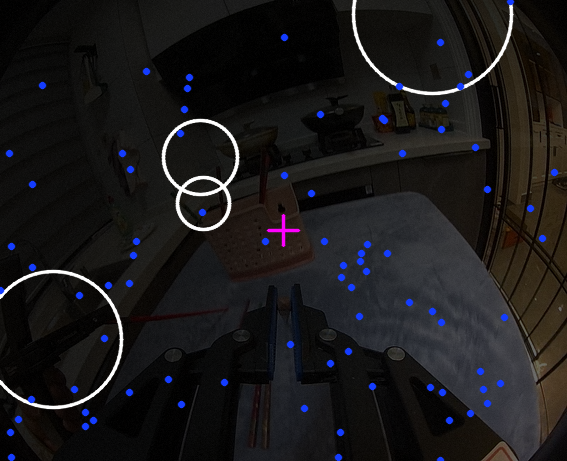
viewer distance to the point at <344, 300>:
32 centimeters
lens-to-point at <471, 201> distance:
77 centimeters
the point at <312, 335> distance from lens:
8 centimeters
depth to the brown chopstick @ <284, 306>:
12 centimeters
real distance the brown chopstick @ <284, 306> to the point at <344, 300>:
23 centimeters
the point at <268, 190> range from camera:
42 centimeters
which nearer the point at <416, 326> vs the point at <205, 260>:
the point at <416, 326>
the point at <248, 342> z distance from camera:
7 centimeters
